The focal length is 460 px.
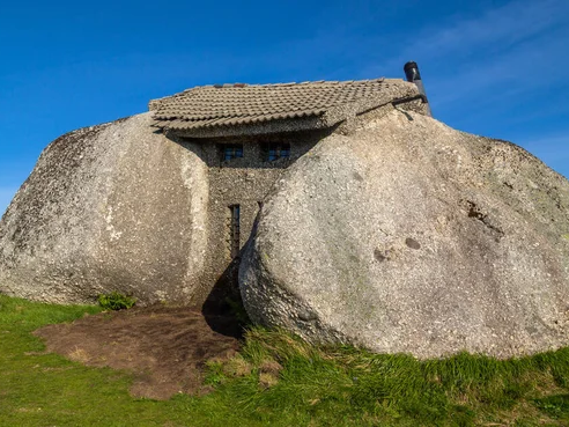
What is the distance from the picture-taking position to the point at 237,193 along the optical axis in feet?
42.9

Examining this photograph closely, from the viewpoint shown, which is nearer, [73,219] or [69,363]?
[69,363]

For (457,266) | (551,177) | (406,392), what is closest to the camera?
(406,392)

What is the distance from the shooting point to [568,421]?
7319mm

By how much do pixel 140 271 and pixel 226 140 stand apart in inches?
172

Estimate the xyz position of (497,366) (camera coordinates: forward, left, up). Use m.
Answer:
(8.02, -3.75, -2.68)

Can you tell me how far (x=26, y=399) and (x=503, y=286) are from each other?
889 cm

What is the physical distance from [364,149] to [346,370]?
4.98 m

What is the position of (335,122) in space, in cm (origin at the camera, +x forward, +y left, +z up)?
(1065, -120, 212)

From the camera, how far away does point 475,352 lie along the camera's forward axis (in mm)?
8144

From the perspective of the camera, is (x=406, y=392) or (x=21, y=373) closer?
(x=406, y=392)

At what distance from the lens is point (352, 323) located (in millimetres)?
8183

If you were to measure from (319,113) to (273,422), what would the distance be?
6.77 metres

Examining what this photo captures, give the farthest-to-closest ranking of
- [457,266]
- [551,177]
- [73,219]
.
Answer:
[73,219] → [551,177] → [457,266]

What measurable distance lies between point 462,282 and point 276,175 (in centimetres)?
559

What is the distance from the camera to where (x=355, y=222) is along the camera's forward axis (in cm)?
916

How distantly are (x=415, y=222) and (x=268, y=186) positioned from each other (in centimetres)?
441

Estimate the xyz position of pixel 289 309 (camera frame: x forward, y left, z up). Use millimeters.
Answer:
(8492, -98, -1768)

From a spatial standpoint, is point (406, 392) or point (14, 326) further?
point (14, 326)

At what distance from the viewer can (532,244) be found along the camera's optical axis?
9557 millimetres

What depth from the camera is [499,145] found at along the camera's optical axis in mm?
11607

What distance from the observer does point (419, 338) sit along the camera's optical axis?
809cm

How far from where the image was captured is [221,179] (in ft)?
44.1
